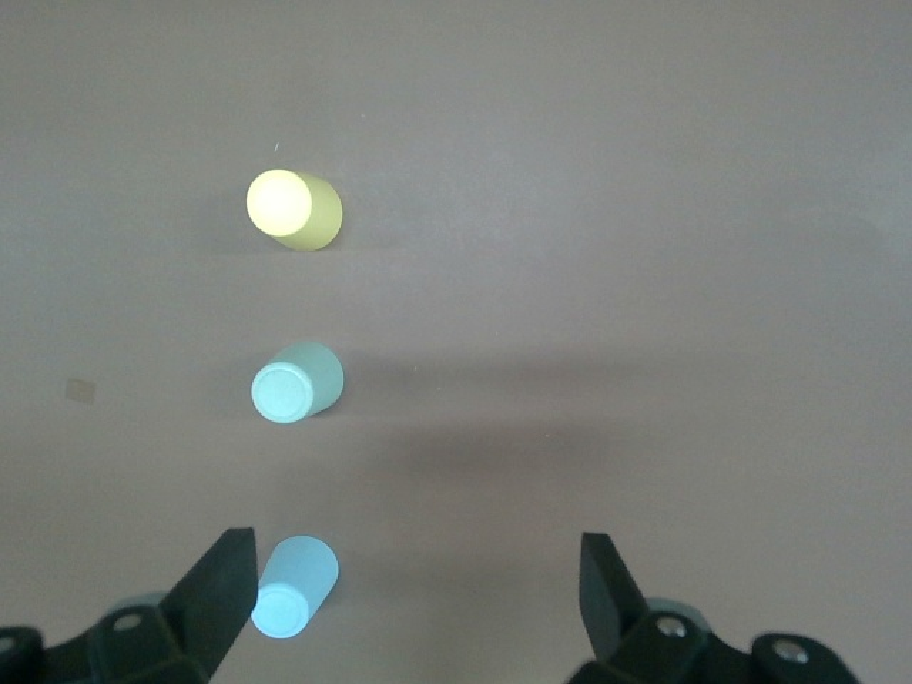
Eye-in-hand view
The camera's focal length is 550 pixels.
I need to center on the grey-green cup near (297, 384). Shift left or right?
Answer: Left
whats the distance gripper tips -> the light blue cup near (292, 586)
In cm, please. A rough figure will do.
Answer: 41 centimetres
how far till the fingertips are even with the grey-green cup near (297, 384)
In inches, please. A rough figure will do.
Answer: 13 inches
